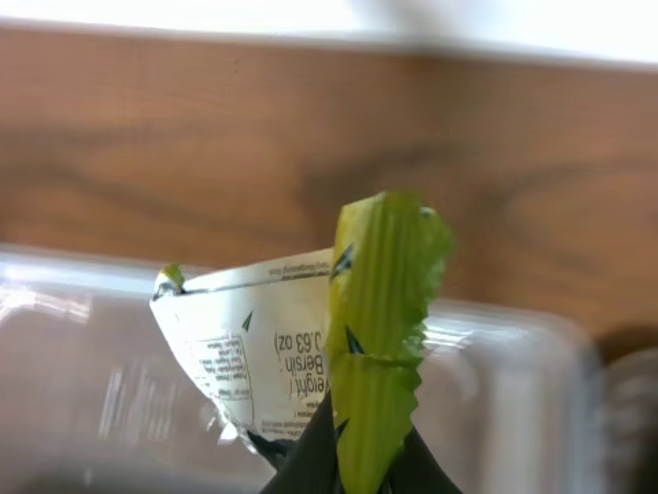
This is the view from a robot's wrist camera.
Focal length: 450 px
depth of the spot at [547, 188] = 25cm
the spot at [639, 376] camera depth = 22cm
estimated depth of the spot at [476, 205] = 25cm
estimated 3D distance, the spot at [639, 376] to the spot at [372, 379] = 23cm
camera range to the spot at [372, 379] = 6cm
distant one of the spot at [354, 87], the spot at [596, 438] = the spot at [354, 87]
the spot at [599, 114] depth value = 25cm
